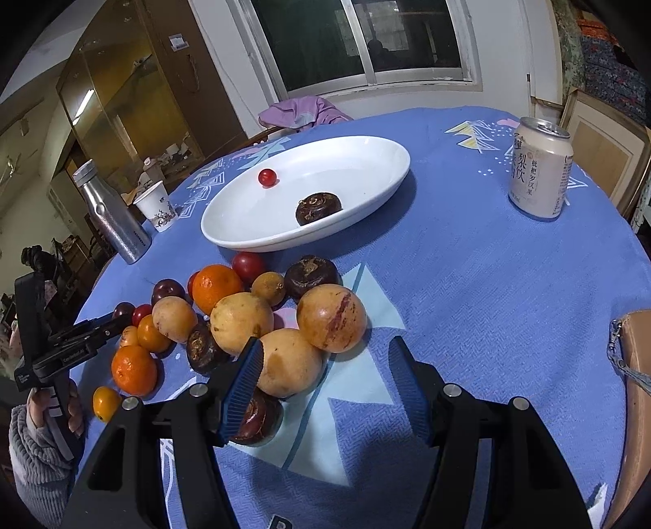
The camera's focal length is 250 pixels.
Point (458, 198) is at a depth of 22.9 cm.
Looking at point (234, 101) and point (537, 285), what sits nearer the lens is point (537, 285).
The front-to-back separation from point (268, 283) back to point (255, 126) is 110.2 cm.
The camera is separated from point (323, 182) by 31.1 cm.
The image puts point (297, 72) at a depth of 111.3 cm.
